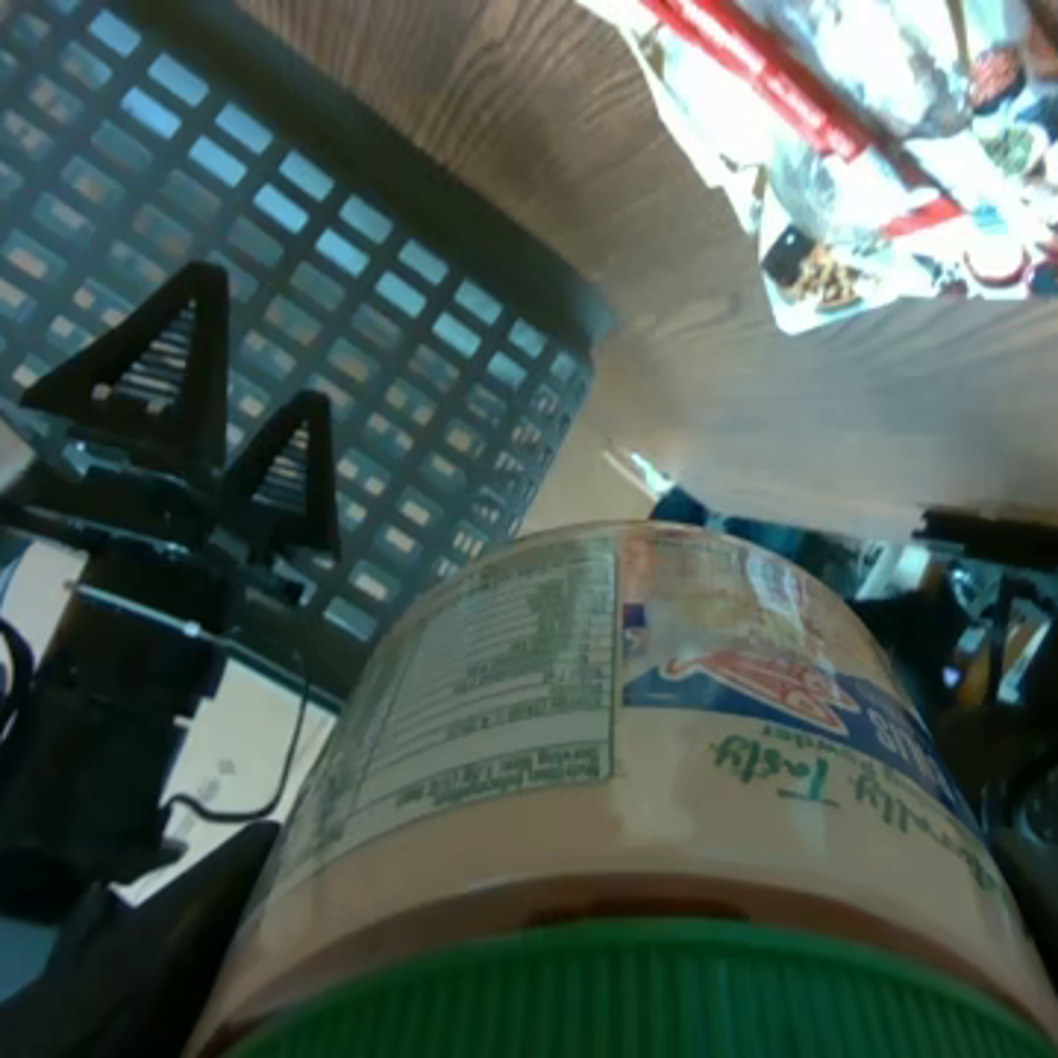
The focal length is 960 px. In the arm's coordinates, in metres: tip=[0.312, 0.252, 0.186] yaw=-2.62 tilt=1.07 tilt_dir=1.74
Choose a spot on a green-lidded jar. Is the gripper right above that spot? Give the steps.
Green-lidded jar: at (612, 985)
Spot straight below the gripper: (807, 616)
Offset right in the image ≈ -0.002 m
Offset up in the image ≈ 0.039 m (as if seen from straight overhead; perspective puts the point's pixel below the landing spot)
Image right, in the arm's axes = (cos(yaw), sin(yaw)) = (cos(-2.62), sin(-2.62)) = (-0.867, -0.498)
Image up, in the arm's axes = (-sin(yaw), cos(yaw)) = (0.498, -0.867)
Move = offset right * image right + offset up * image up = -0.002 * (-0.867, -0.498) + 0.039 * (0.498, -0.867) = (0.021, -0.033) m
New position = tip + move = (0.312, 0.252) + (0.021, -0.033) = (0.333, 0.219) m
Distance to move = sqrt(0.021^2 + (-0.033)^2) = 0.039 m
Lined up (within 0.02 m)? 0.039 >= 0.02, so no
